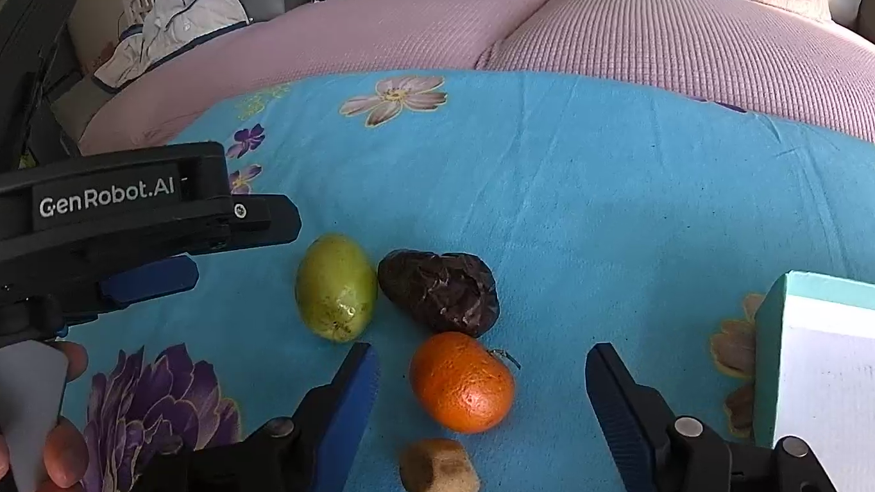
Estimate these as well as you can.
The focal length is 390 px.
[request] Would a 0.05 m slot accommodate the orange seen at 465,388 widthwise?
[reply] yep
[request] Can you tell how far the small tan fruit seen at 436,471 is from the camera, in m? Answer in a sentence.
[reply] Relative to the camera, the small tan fruit seen at 436,471 sits at a depth of 0.102 m.
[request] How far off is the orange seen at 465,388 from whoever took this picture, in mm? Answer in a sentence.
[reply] The orange seen at 465,388 appears at a camera distance of 113 mm.
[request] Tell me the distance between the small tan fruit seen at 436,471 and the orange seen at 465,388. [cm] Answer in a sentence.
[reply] The vector from the small tan fruit seen at 436,471 to the orange seen at 465,388 has a length of 2.7 cm.
